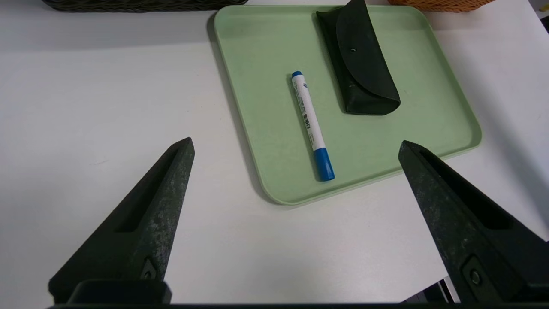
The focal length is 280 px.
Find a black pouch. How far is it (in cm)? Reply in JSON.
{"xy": [365, 80], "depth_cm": 36.2}
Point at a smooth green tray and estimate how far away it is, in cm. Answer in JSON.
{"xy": [269, 37], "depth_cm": 37.7}
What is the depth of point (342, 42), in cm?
37.3
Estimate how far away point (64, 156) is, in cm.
25.9
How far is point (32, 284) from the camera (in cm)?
22.4
